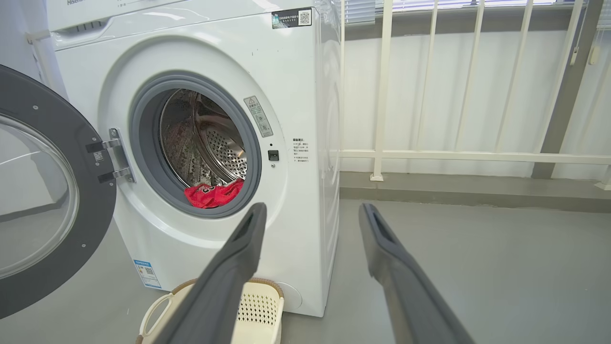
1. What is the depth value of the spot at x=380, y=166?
140.2 cm
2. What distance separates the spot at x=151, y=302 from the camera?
75.2 cm
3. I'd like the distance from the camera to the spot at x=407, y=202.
129.0 cm
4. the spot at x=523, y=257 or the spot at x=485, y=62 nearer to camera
The spot at x=523, y=257
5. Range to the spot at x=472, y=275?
77.2 cm
